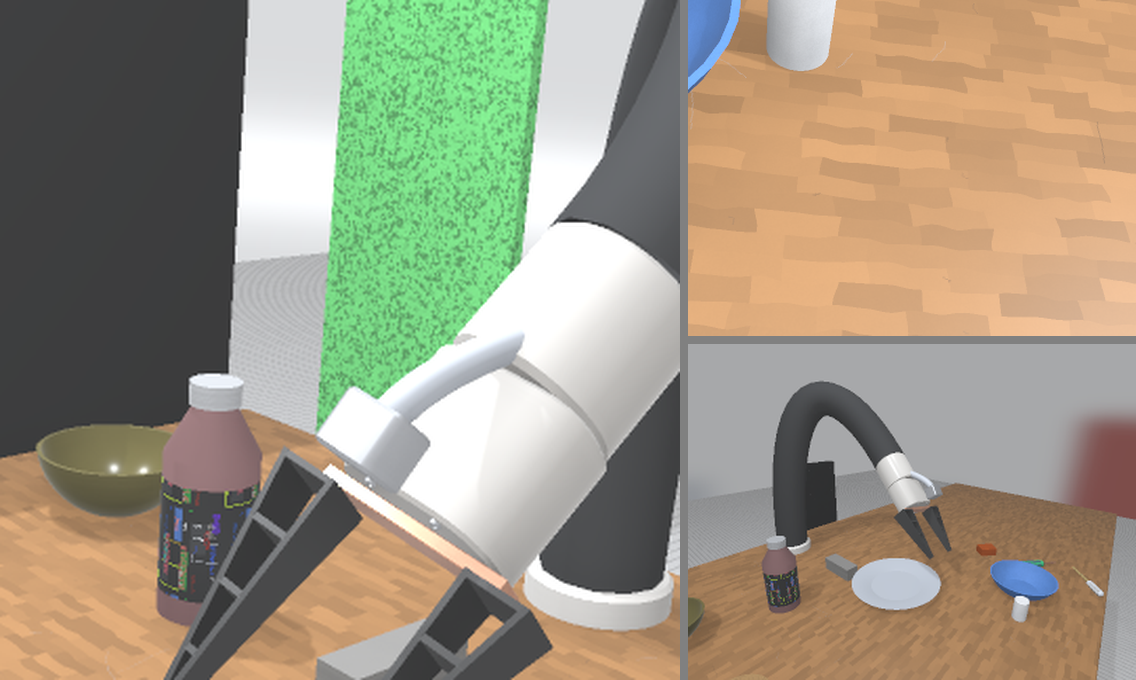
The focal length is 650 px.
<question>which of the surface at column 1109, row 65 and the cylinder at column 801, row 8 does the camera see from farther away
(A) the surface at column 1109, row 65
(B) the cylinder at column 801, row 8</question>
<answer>(A) the surface at column 1109, row 65</answer>
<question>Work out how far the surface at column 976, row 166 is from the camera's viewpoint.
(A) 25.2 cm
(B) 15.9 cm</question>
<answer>(A) 25.2 cm</answer>
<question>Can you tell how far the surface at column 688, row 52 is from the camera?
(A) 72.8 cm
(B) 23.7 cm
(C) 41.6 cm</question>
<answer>(B) 23.7 cm</answer>
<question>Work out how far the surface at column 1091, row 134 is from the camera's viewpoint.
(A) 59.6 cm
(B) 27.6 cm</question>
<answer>(B) 27.6 cm</answer>
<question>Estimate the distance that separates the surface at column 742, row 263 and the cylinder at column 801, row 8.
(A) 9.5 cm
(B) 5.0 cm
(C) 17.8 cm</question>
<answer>(A) 9.5 cm</answer>
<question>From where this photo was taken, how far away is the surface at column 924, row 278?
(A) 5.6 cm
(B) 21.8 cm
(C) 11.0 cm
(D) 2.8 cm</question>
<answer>(B) 21.8 cm</answer>
